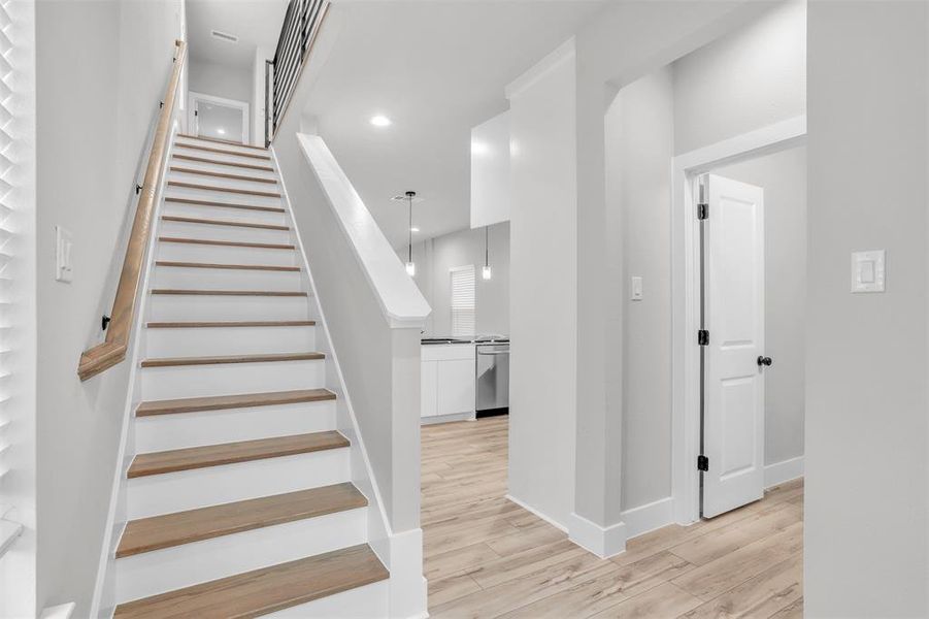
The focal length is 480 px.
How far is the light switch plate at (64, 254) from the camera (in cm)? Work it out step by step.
Edges: (63, 227), (63, 282)
Physical size ≈ 12.4 cm
Size in the image = 282 - 227 = 55 px
Distance from the camera = focal length * physical size / size in the image = 480 * 12.4 / 55 = 108.2 cm
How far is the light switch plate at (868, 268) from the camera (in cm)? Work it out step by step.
Edges: (869, 250), (869, 292)
Physical size ≈ 11.7 cm
Size in the image = 292 - 250 = 42 px
Distance from the camera = focal length * physical size / size in the image = 480 * 11.7 / 42 = 133.7 cm
